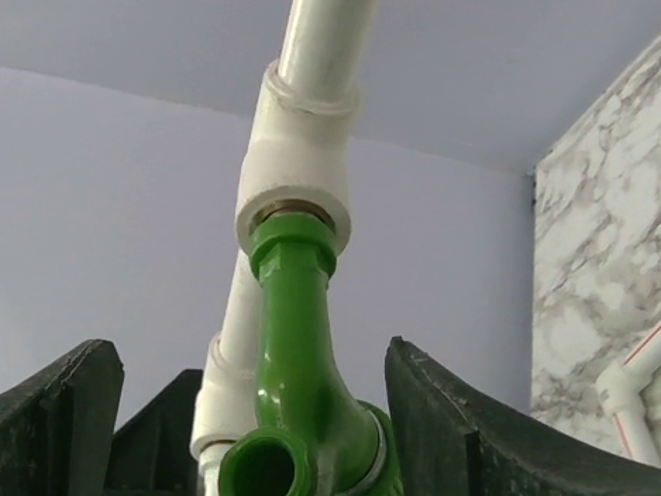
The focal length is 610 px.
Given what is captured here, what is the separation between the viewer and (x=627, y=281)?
0.65 meters

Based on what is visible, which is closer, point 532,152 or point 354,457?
point 354,457

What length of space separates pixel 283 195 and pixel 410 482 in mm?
92

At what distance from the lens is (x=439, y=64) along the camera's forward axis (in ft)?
2.59

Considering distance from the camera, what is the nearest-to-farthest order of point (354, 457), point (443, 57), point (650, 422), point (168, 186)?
point (354, 457), point (650, 422), point (443, 57), point (168, 186)

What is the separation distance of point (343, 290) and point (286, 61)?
2.171 ft

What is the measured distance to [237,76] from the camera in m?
0.85

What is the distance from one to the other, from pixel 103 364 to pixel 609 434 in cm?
60.1

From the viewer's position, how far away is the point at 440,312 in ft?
2.83

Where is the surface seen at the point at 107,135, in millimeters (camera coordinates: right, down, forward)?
(-322, -162, 865)

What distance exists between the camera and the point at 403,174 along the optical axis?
942 mm

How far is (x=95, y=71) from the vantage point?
2.838ft

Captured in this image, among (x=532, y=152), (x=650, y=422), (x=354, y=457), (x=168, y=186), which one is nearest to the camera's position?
(x=354, y=457)

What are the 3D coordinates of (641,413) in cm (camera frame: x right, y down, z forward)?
(27.6, 14.8, 56.4)

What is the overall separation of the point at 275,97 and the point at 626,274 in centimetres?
56.3

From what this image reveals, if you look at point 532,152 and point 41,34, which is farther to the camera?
point 532,152

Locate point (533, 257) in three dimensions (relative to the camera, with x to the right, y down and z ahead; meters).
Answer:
(0.273, 0.013, 0.859)

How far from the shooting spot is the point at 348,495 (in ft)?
0.51

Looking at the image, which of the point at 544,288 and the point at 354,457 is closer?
the point at 354,457

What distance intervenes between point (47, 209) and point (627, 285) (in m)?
0.71

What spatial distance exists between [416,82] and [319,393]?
0.73 metres

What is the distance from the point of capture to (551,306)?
0.78m

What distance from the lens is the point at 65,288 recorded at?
763 millimetres
